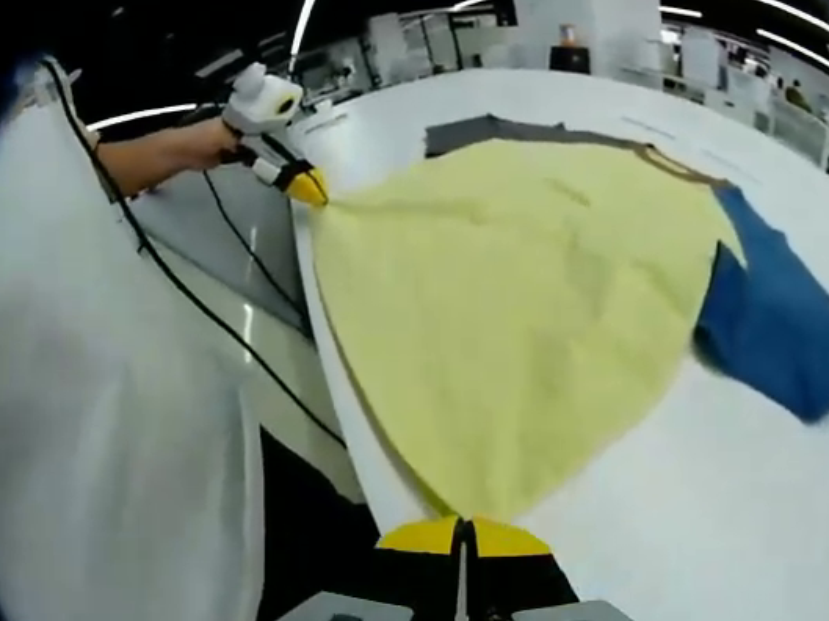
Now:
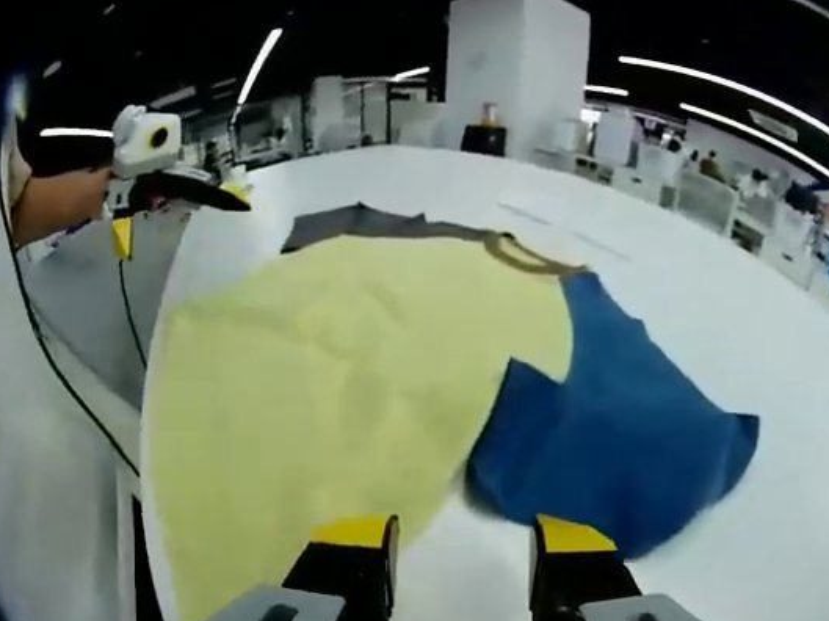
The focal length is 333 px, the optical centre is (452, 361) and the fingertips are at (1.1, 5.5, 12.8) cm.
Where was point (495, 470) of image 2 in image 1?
[718, 334]
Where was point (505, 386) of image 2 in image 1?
[717, 264]
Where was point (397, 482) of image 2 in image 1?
[642, 336]
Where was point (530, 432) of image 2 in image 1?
[734, 307]
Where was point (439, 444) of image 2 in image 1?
[673, 308]
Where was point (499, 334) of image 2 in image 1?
[683, 227]
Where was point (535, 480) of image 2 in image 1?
[745, 350]
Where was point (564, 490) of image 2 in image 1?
[763, 360]
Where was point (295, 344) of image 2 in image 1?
[488, 228]
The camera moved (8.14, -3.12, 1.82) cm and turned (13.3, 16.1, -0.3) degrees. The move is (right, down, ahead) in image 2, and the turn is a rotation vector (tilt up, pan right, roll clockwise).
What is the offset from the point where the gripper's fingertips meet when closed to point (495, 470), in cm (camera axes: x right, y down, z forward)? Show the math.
In image 1: (718, 334)
Lens distortion: too large to triangulate
Estimated depth ≈ 15.6 cm
Right of the camera ≈ 2.1 cm
Down from the camera ≈ 5.3 cm
From the fingertips = (right, down, depth) − fingertips = (2.1, 5.3, 15.6) − (1.1, 5.5, 12.8) = (1.0, -0.2, 2.8) cm
Between the fingers? no
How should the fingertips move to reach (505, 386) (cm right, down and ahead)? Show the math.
In image 1: (717, 264)
Lens distortion: too large to triangulate
Estimated depth ≈ 17.2 cm
Right of the camera = (x − centre x) × depth ÷ focal length = (505 − 452) × 17.2 ÷ 333 = 2.7 cm
Down from the camera = (y − centre y) × depth ÷ focal length = (386 − 361) × 17.2 ÷ 333 = 1.3 cm
From the fingertips = (right, down, depth) − fingertips = (2.7, 1.3, 17.2) − (1.1, 5.5, 12.8) = (1.6, -4.2, 4.4) cm
Between the fingers? no
